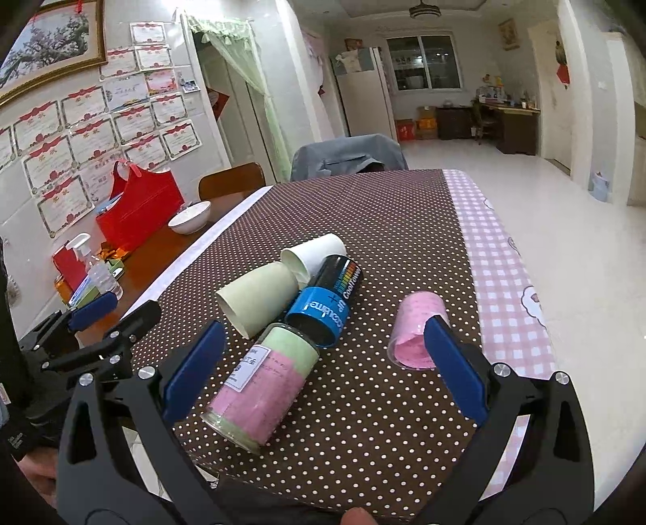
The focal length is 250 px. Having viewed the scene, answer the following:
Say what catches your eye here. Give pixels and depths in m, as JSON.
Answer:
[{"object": "pink checked cloth", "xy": [493, 250], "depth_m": 0.347}, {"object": "pink cup", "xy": [416, 329], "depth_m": 0.215}, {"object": "white cup", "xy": [315, 255], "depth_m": 0.362}, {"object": "pale green cup", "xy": [256, 297], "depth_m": 0.305}]

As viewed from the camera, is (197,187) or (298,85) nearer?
(197,187)

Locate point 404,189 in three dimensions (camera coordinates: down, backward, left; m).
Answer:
(-0.159, -0.615, -0.209)

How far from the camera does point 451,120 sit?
142.31 inches

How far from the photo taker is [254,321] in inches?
11.64

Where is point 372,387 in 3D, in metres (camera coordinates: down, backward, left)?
(0.143, -0.231, -0.050)

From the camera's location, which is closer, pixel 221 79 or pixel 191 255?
pixel 191 255

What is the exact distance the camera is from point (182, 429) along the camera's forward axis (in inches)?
8.08

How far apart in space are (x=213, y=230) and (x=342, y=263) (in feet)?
1.654

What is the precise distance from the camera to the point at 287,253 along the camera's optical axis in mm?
369

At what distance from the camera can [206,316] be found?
1.246 ft

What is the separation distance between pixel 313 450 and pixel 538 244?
6.114 ft

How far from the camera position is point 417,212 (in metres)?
0.503

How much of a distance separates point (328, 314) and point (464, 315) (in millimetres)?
167

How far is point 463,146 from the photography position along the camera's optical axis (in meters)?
3.372

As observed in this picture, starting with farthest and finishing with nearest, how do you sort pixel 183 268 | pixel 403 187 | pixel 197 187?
pixel 197 187
pixel 403 187
pixel 183 268

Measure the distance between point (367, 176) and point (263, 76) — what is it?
2039mm

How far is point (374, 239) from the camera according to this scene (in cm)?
45.8
